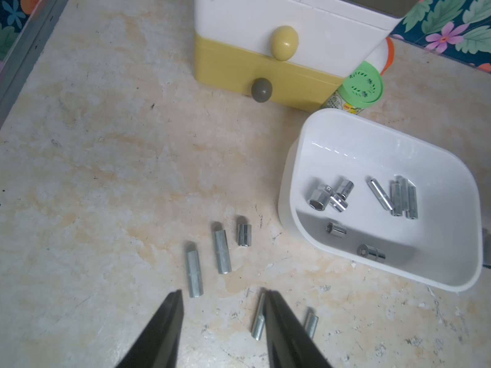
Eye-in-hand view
To avoid the green-lidded jar, the gripper should sidestep left.
The green-lidded jar sits, compared with the thin socket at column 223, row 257, to the right in the photo.
In this shot, the vertical image direction of the green-lidded jar with respect to the thin socket is up.
